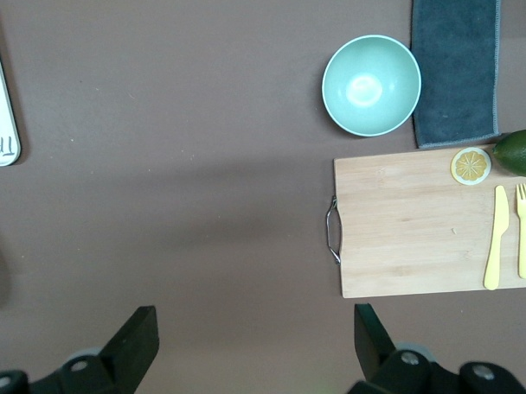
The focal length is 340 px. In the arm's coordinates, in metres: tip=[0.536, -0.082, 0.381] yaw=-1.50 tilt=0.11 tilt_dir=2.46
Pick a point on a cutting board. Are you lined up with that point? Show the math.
Cutting board: pixel (418, 227)
Spot straight below the gripper: (287, 178)
Error right in the image ≈ 0.207 m
Error up in the image ≈ -0.077 m
Image right, in the arm's axes = (cos(yaw), sin(yaw)) = (cos(-1.50), sin(-1.50)) = (0.071, -0.997)
Image up, in the arm's axes = (-sin(yaw), cos(yaw)) = (0.997, 0.071)
Move = error right × image right + error up × image up = 0.207 × (0.071, -0.997) + (-0.077) × (0.997, 0.071) = (-0.062, -0.212) m
New position = tip + move = (0.536, -0.082) + (-0.062, -0.212) = (0.474, -0.294) m
Distance to move = √((-0.062)² + (-0.212)²) = 0.221 m
Lined up (within 0.02 m)? 0.221 ≥ 0.02, so no
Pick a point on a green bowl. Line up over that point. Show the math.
Green bowl: pixel (372, 78)
Spot straight below the gripper: (287, 178)
Error right in the image ≈ 0.126 m
Error up in the image ≈ 0.151 m
Image right, in the arm's axes = (cos(yaw), sin(yaw)) = (cos(-1.50), sin(-1.50)) = (0.071, -0.997)
Image up, in the arm's axes = (-sin(yaw), cos(yaw)) = (0.997, 0.071)
Move = error right × image right + error up × image up = 0.126 × (0.071, -0.997) + 0.151 × (0.997, 0.071) = (0.159, -0.115) m
New position = tip + move = (0.536, -0.082) + (0.159, -0.115) = (0.695, -0.197) m
Distance to move = √(0.159² + (-0.115)²) = 0.196 m
Lined up to begin with (within 0.02 m)? 0.196 ≥ 0.02, so no
